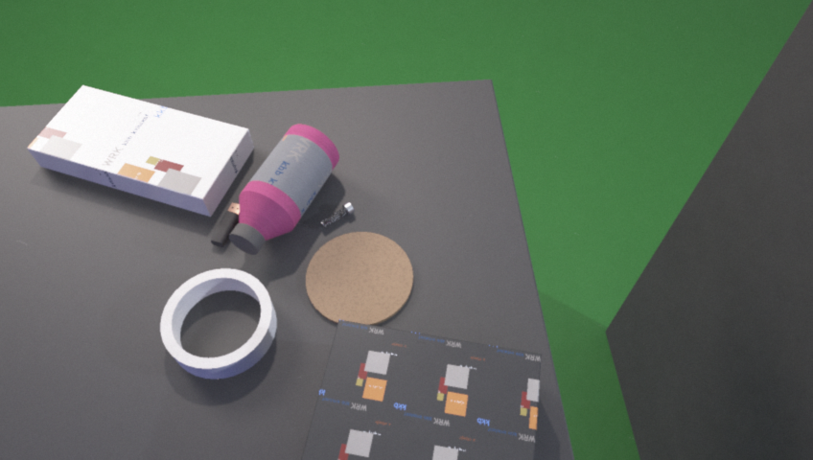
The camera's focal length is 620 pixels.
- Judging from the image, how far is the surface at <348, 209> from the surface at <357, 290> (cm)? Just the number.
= 8.8
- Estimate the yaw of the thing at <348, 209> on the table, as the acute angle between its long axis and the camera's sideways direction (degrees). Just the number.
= 39
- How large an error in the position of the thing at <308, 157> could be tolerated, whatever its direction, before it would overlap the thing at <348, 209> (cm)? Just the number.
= 1.8
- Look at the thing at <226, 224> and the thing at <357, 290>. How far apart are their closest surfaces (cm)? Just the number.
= 8.5
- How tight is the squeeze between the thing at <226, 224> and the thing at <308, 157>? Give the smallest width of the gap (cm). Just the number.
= 1.2
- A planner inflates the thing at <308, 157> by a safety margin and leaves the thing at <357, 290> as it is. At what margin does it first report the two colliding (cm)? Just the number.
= 3.1
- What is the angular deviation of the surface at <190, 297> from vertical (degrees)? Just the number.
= 1
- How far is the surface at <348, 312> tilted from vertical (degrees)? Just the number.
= 90
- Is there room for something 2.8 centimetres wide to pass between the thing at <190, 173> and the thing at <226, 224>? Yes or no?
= no
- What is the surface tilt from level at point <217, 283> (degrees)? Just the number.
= 89
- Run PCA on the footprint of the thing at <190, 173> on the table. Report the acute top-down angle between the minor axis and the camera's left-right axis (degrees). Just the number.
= 71
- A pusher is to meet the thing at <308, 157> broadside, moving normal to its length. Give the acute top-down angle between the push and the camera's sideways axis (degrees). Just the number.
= 25
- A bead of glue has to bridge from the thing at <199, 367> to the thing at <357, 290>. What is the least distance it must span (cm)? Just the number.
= 3.2
